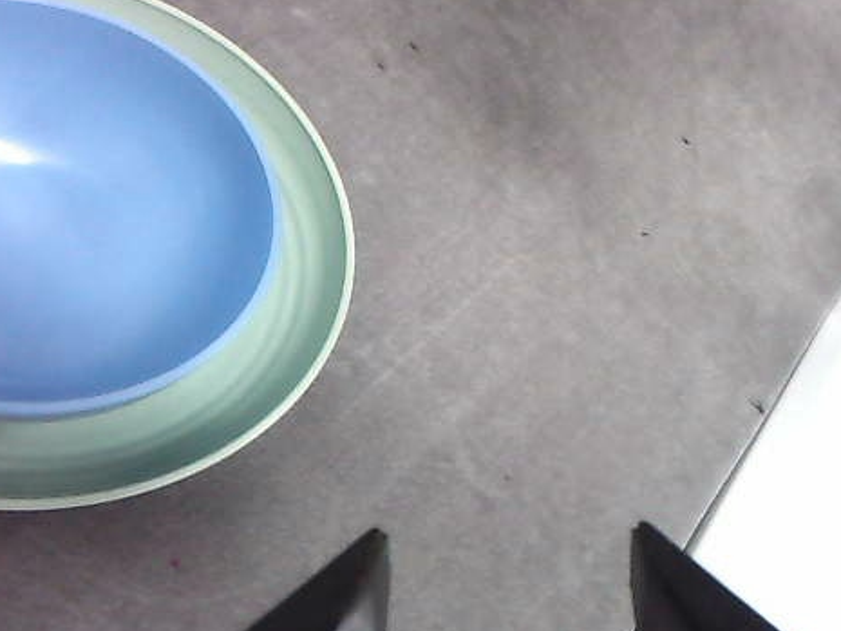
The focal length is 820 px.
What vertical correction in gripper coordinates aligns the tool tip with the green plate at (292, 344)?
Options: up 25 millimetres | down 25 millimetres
down 25 millimetres
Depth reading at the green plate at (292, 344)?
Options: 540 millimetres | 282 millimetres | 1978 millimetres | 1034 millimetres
282 millimetres
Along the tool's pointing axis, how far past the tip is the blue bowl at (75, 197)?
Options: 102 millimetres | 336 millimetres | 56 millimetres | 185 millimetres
185 millimetres
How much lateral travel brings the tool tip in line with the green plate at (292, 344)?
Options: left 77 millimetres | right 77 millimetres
left 77 millimetres
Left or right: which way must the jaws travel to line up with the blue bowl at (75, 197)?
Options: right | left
left
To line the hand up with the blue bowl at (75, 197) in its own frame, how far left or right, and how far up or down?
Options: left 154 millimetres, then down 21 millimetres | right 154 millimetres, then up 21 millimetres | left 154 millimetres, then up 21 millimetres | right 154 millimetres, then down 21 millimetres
left 154 millimetres, then up 21 millimetres
